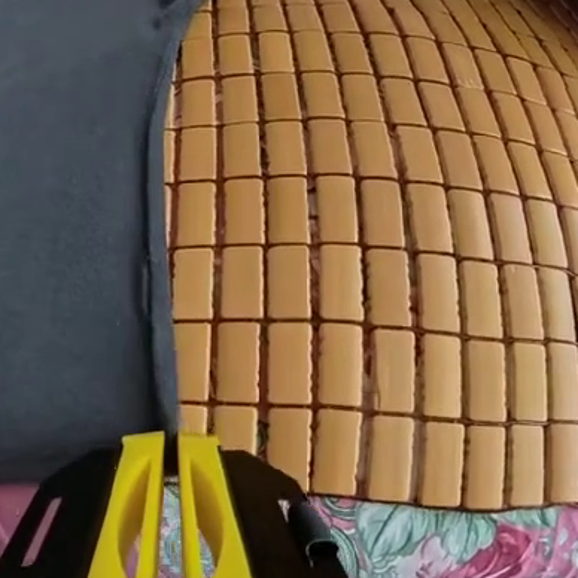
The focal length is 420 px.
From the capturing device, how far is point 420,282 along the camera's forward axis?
0.639ft

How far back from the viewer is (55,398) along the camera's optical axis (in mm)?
167

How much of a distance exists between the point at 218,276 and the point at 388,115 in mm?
129

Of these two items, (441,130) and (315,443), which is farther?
(441,130)

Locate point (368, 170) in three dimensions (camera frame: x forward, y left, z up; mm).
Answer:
(213, -40, 59)

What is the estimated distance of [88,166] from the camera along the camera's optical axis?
8.11 inches

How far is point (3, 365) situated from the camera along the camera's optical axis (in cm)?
16.9

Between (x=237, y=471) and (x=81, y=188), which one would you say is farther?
(x=81, y=188)

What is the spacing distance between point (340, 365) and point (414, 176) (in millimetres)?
103

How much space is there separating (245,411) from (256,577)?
110 millimetres

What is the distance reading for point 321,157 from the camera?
216mm

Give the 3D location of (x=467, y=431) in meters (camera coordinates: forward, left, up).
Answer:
(0.174, -0.081, -0.056)

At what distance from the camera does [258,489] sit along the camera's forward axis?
87 millimetres

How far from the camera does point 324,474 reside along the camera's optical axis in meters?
0.164

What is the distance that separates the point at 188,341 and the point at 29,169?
13.5 centimetres

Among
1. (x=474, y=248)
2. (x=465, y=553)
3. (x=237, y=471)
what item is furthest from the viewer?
(x=474, y=248)

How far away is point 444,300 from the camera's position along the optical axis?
0.192 meters

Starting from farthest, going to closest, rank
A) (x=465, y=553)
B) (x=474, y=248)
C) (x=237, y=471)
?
(x=474, y=248) > (x=465, y=553) > (x=237, y=471)

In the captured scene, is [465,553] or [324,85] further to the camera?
[324,85]

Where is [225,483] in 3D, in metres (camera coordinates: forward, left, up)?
(0.086, 0.013, -0.043)

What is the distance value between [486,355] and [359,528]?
0.096m

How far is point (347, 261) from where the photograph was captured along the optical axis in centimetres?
19.7

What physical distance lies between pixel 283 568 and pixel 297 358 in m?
0.117
